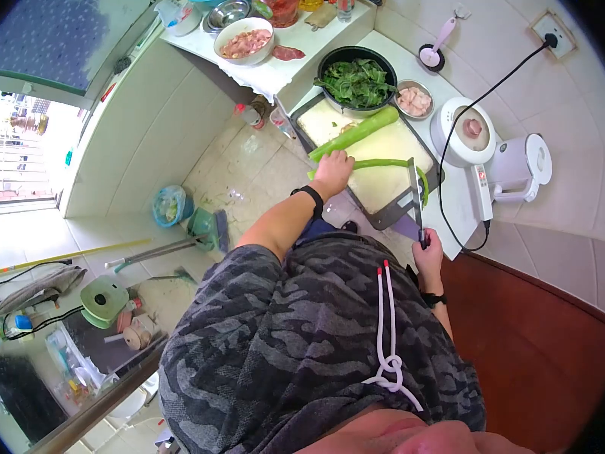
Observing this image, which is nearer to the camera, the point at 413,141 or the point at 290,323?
the point at 290,323

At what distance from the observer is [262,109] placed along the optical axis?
130.5 cm

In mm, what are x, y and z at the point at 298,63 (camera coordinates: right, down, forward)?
(-4, -410, 476)

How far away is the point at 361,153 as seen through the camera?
60.0 cm

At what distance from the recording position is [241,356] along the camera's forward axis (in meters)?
0.175

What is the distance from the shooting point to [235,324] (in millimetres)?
203

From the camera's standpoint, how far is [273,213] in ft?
1.291

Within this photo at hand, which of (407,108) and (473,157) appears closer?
(473,157)

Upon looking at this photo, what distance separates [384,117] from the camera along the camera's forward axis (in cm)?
56.1

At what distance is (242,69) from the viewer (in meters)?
0.517

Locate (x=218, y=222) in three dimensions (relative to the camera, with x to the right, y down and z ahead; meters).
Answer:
(-0.508, -0.026, 1.342)

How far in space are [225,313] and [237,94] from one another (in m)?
1.349

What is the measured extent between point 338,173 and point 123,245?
0.980 m

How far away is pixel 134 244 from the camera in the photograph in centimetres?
93.6

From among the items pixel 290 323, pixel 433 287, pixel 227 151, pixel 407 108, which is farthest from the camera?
pixel 227 151

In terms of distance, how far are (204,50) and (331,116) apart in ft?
1.469

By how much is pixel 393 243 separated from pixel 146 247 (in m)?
1.380

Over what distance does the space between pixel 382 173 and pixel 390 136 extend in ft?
0.378

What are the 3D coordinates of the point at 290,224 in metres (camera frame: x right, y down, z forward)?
(-0.020, -0.005, 0.414)

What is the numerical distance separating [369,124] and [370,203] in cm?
21.9

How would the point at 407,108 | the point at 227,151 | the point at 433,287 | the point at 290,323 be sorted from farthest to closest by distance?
1. the point at 227,151
2. the point at 407,108
3. the point at 433,287
4. the point at 290,323

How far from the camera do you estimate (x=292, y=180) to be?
1400mm

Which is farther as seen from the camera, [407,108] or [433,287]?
[407,108]
